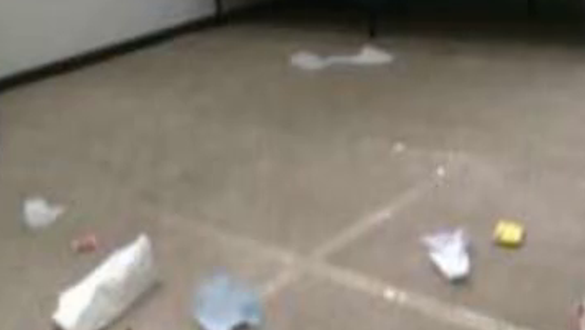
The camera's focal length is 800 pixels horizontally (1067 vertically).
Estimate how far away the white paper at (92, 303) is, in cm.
148.4
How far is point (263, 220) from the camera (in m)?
1.752
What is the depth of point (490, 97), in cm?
233.2
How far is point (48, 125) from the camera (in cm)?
266.7
